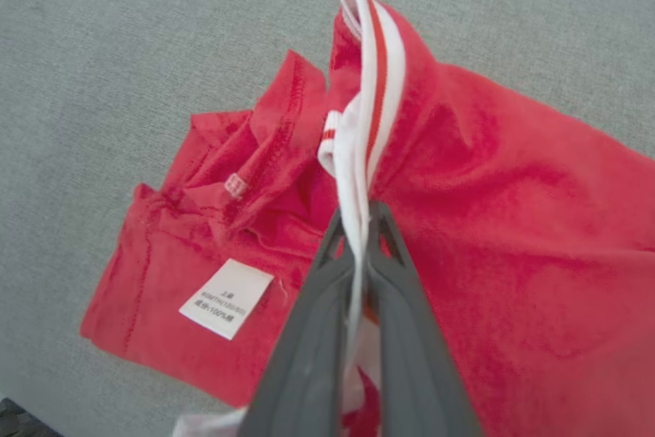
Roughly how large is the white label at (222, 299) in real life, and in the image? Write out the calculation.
Real size ~ 3.1 cm
Endpoints: (204, 326), (246, 266)
Size in the image = sqrt((246 - 204)**2 + (326 - 266)**2) = 73 px
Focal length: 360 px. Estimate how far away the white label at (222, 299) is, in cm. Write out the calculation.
Distance = focal length * real size / size in the image = 360 * 3.1 / 73 = 15.3 cm
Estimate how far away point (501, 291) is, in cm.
16.5
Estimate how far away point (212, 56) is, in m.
0.217
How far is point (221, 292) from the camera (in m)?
0.161
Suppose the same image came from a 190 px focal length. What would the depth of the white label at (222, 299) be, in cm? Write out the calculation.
Distance = focal length * real size / size in the image = 190 * 3.1 / 73 = 8.1 cm
